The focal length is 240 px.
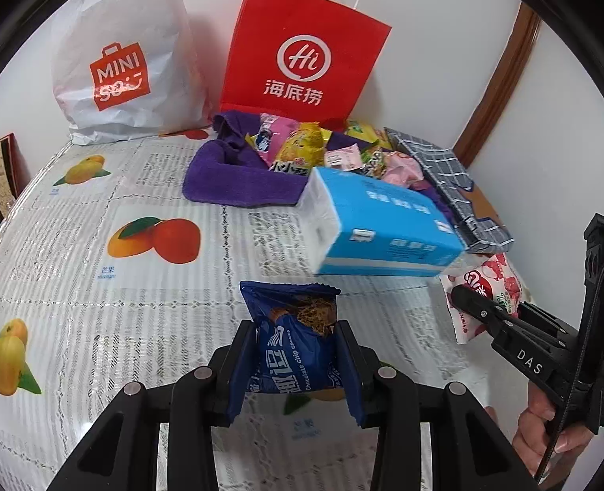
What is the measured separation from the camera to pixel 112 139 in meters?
0.262

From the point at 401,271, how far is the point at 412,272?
1.6cm

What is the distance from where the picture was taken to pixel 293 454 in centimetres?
9.5

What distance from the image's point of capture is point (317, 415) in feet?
0.377

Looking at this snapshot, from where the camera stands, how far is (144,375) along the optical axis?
0.338 feet

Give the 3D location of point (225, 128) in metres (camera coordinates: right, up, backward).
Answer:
(-0.105, 0.166, -0.302)

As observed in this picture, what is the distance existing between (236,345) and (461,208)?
398 millimetres

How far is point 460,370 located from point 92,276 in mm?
319

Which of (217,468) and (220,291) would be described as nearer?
(217,468)

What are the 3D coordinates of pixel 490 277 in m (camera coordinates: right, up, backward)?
(0.154, -0.022, -0.152)

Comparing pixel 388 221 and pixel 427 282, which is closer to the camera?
pixel 388 221

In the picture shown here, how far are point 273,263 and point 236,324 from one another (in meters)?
0.062

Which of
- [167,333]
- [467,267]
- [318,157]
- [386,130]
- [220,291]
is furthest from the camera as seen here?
[386,130]

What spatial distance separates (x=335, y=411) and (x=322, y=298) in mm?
72

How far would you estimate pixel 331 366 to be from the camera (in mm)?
101

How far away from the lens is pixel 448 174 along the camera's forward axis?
1.642 feet

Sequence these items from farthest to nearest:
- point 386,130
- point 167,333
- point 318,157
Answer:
point 386,130 > point 318,157 > point 167,333

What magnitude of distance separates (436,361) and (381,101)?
551mm

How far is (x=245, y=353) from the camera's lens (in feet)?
0.282

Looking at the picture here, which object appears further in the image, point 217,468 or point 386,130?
point 386,130

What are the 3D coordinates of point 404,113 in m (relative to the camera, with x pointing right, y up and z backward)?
(0.262, 0.343, -0.517)

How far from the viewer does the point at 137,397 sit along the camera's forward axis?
0.053m

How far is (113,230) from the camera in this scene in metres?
0.164
